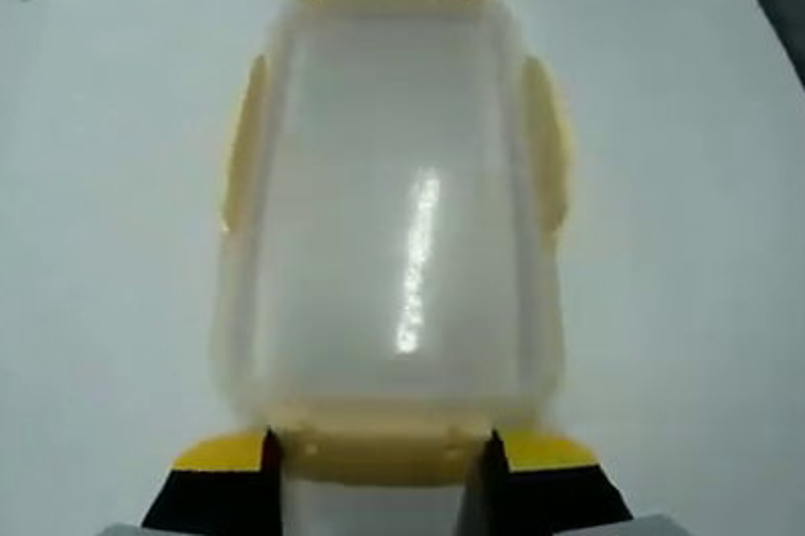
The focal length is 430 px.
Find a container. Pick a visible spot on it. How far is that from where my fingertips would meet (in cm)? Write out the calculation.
Where the fingertips would meet: pixel (378, 398), depth ≈ 12.4 cm
Container: pixel (387, 320), depth ≈ 13.7 cm
Ahead = object depth − fingertip depth = 13.7 − 12.4 = 1.3 cm
Right of the fingertips ≈ 0.3 cm
Down from the fingertips ≈ -2.2 cm
Distance = √(ahead² + right² + down²) = √(1.3² + 0.3² + (-2.2)²) = 2.6 cm
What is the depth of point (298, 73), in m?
0.172
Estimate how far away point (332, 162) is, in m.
0.157
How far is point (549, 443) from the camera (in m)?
0.089
